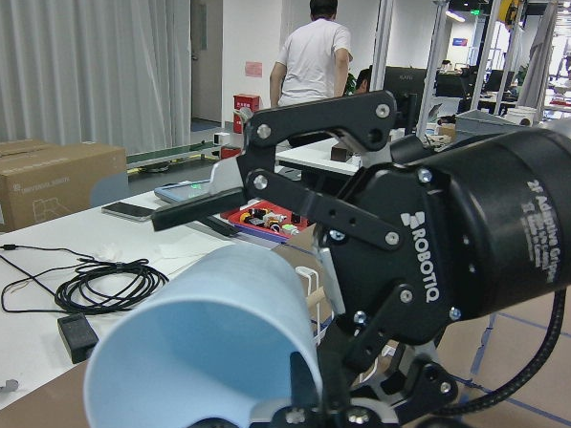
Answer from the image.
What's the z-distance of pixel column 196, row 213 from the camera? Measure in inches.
6.8 in or so.
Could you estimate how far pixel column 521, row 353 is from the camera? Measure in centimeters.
Its depth is about 71.8 cm.
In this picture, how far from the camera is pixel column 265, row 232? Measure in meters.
Depth: 1.231 m.
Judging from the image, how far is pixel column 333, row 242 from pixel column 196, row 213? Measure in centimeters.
Approximately 5.7 cm.
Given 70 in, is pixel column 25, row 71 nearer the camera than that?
No.
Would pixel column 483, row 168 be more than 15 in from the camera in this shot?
No.
